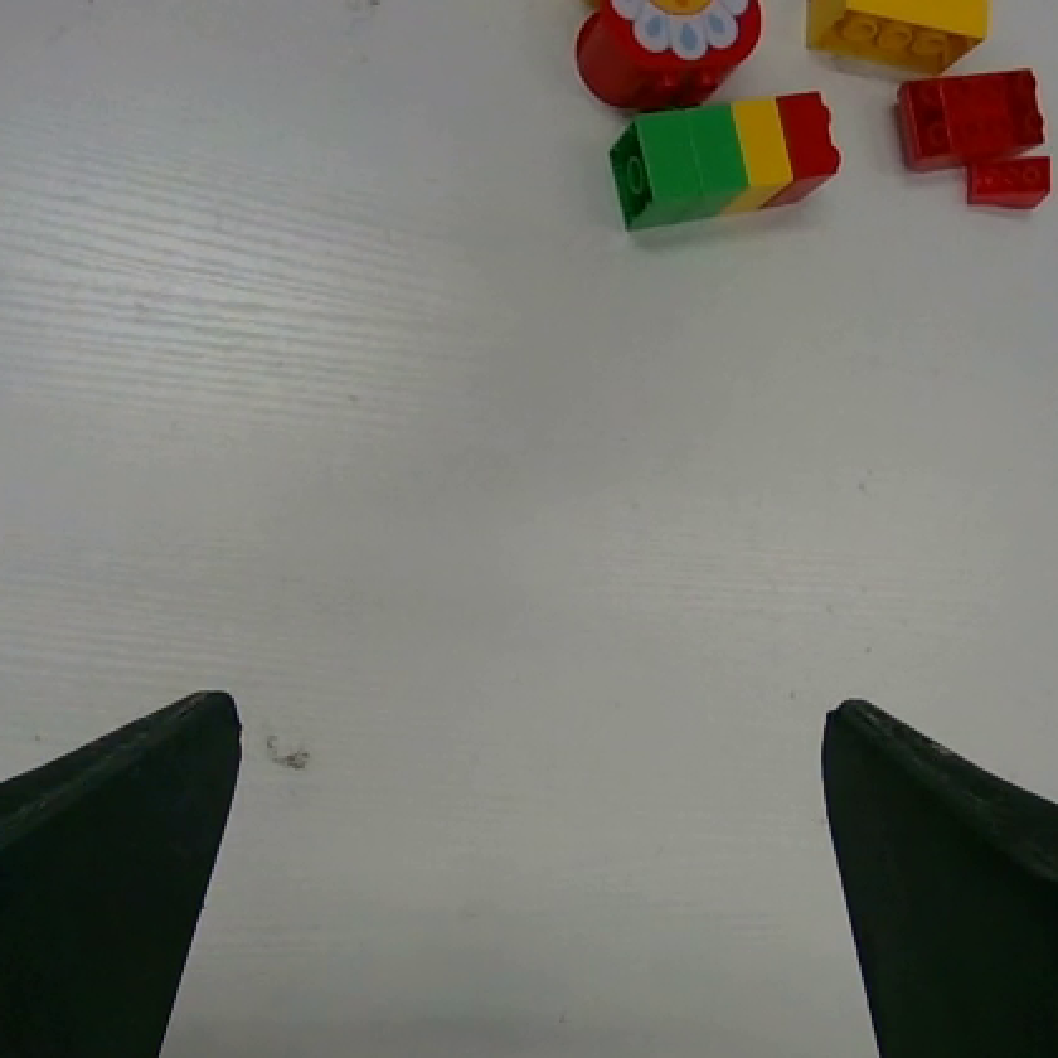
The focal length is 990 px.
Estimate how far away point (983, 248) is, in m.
0.42
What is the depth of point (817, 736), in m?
0.40
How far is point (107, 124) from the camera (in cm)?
32.8
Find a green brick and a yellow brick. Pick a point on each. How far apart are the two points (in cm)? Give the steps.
Green brick: at (724, 175), depth: about 35.5 cm
Yellow brick: at (756, 117), depth: about 35.8 cm
Gap in the image plane: about 2.6 cm
Depth gap = 35.8 - 35.5 = 0.3 cm
Total distance = sqrt(gap in the image plane^2 + depth gap^2) = sqrt(2.6^2 + 0.3^2) = 2.6 cm
